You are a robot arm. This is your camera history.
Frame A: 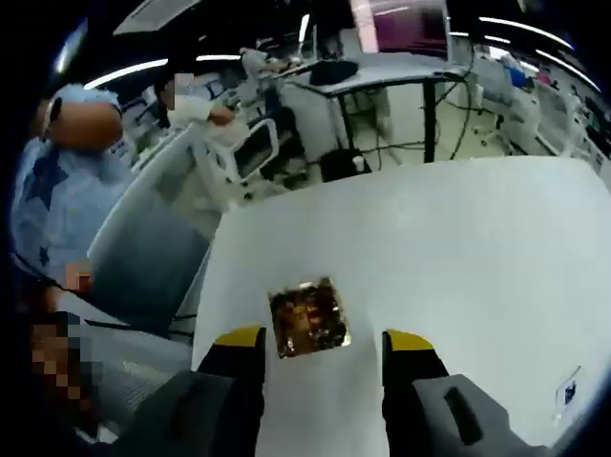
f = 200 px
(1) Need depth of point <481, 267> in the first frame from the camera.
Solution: The camera is 5.6 inches from point <481, 267> in the first frame.
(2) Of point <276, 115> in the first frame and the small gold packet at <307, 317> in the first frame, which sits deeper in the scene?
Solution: Point <276, 115> in the first frame.
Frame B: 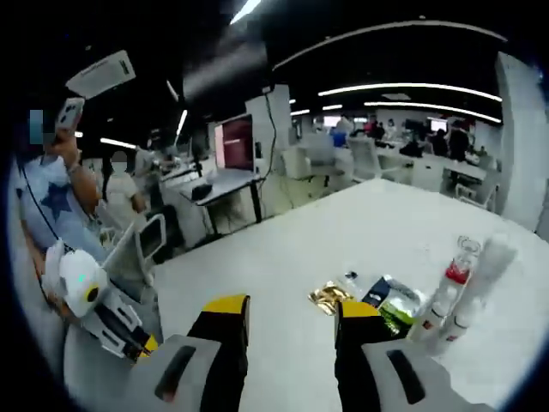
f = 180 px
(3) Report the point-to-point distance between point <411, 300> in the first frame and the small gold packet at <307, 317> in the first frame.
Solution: roughly 3.4 inches
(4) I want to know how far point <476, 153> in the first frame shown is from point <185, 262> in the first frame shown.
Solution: Just about 84.6 inches.
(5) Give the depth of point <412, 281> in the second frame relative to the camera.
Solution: Looks like 11.7 inches.
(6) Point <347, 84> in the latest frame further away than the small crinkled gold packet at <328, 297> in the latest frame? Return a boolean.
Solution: True
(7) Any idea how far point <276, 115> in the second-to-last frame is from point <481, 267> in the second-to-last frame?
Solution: Roughly 53.9 inches.
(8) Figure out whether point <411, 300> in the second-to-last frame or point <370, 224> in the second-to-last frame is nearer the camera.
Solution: Point <411, 300> in the second-to-last frame is nearer the lens.
